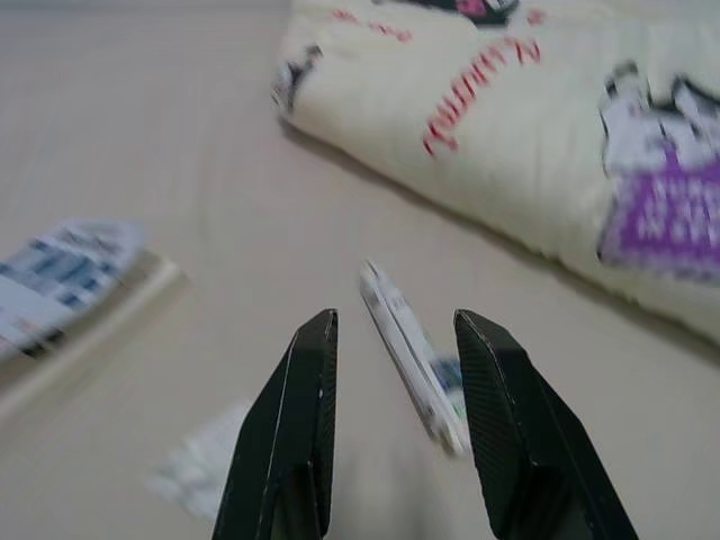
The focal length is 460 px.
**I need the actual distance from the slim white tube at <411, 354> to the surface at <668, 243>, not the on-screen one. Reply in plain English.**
~18.4 centimeters

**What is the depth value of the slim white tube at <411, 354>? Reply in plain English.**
It's roughly 30.0 centimeters from the lens.

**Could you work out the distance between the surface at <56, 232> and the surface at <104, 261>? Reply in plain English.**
Just about 9.9 centimeters.

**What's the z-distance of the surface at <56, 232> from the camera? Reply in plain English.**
I'd estimate 39.8 centimeters.

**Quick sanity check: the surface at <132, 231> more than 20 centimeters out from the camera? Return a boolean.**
True

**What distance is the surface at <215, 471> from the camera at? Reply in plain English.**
25.4 centimeters from the camera.

